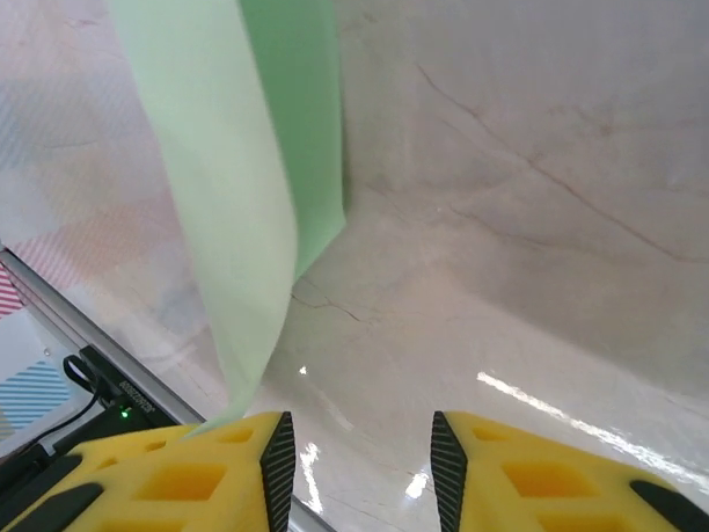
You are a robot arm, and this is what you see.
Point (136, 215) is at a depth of 8.6 in.
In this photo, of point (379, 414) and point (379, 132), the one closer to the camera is point (379, 132).
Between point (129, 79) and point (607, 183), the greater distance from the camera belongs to point (129, 79).
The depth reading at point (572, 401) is 4.2 in.
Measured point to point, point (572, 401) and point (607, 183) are 2.1 in apart.
